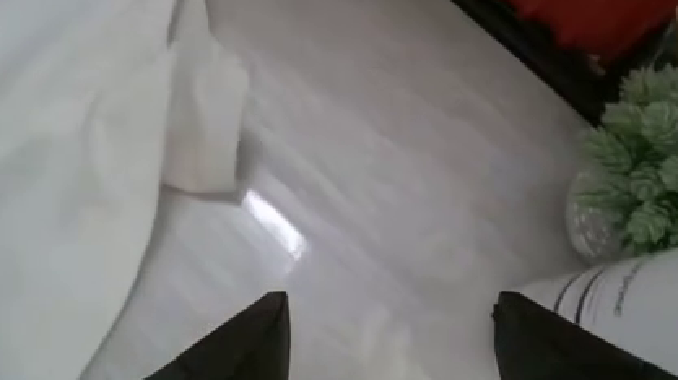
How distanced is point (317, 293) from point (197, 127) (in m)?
0.131

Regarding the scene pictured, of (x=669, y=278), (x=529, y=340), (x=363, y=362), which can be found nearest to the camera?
(x=529, y=340)

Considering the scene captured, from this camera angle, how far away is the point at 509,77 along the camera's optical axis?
1.249ft

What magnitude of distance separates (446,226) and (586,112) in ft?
0.439

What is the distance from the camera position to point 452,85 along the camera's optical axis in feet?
1.224

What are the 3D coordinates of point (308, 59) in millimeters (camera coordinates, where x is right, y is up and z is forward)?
(-21, 89, 366)

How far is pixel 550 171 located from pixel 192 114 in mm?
242

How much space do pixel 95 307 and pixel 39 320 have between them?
0.030 m

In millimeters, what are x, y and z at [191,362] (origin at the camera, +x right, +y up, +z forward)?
(-20, -24, 71)

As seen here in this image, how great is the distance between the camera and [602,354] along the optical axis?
0.075m

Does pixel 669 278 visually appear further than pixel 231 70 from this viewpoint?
No

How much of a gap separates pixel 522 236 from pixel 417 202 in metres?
0.073

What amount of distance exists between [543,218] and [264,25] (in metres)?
0.230

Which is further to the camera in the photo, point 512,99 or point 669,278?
point 512,99

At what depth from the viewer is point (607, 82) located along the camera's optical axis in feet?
1.208

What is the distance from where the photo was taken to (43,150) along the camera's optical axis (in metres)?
0.323

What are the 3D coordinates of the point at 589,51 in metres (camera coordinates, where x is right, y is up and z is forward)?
(0.172, 0.095, 0.369)

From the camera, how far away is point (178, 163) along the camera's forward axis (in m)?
0.332

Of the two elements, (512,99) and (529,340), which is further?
(512,99)

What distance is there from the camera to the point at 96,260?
0.306m

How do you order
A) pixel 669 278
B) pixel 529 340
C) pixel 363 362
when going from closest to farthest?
pixel 529 340 < pixel 669 278 < pixel 363 362

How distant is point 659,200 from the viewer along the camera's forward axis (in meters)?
0.255

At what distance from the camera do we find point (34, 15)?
0.351 metres
